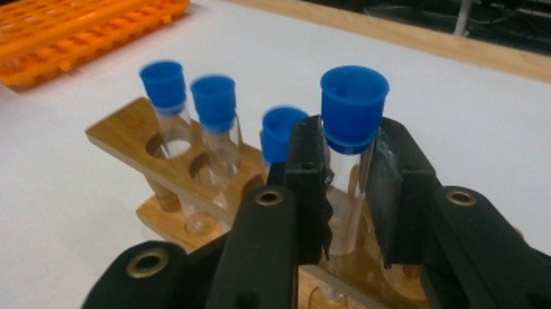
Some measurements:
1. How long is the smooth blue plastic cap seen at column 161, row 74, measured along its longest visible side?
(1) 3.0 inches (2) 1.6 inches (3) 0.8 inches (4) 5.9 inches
(3) 0.8 inches
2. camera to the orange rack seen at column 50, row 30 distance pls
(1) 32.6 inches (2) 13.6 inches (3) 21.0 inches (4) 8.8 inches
(2) 13.6 inches
